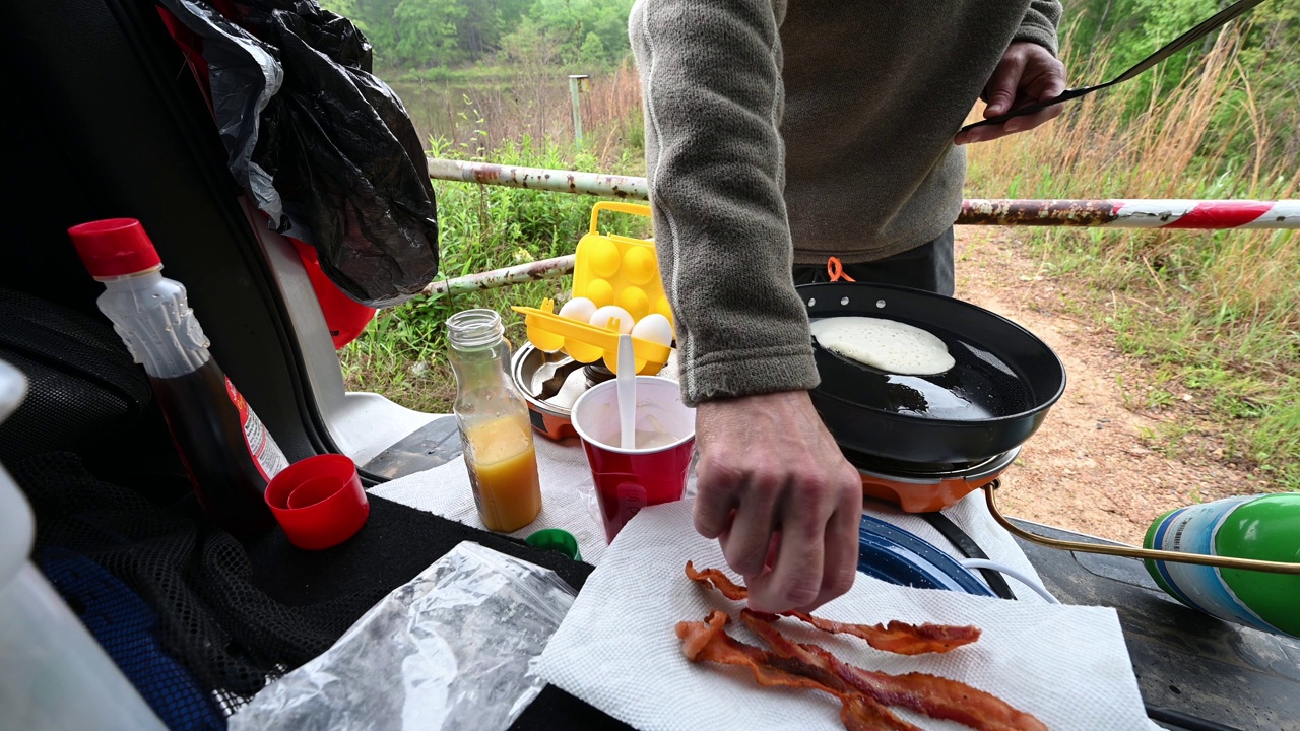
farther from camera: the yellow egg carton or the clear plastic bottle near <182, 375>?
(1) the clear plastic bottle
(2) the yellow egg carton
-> 2
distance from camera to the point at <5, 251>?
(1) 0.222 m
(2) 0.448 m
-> 2
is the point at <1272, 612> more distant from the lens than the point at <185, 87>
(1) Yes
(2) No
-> 2
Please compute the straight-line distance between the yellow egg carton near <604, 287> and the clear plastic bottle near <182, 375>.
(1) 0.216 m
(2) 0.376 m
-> 2
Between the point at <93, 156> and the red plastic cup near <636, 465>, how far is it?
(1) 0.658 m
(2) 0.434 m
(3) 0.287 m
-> 2
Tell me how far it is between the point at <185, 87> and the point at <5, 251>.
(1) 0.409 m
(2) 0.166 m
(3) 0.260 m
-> 2
